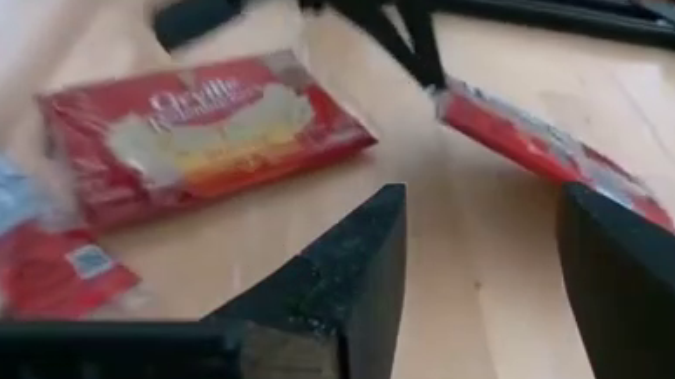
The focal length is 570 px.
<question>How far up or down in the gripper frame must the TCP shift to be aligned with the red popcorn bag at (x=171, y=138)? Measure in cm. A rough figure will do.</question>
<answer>Down by 6 cm.</answer>
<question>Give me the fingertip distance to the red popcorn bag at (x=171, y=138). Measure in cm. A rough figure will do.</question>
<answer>23 cm.</answer>
